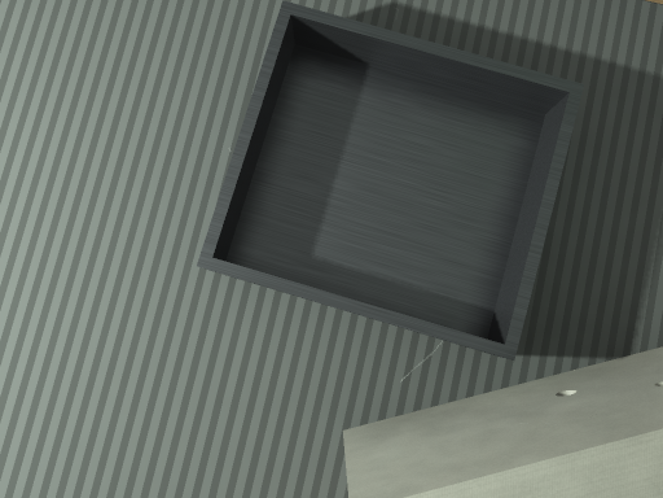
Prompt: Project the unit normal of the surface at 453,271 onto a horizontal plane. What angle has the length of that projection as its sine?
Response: 0°.

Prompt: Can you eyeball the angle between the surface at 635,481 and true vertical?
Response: 90°.

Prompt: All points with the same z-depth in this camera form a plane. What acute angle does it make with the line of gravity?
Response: 83°.

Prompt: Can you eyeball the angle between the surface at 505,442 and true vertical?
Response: 0°.

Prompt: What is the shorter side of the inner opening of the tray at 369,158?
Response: 6 in.

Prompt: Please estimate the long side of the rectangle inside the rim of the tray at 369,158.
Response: 6 in.

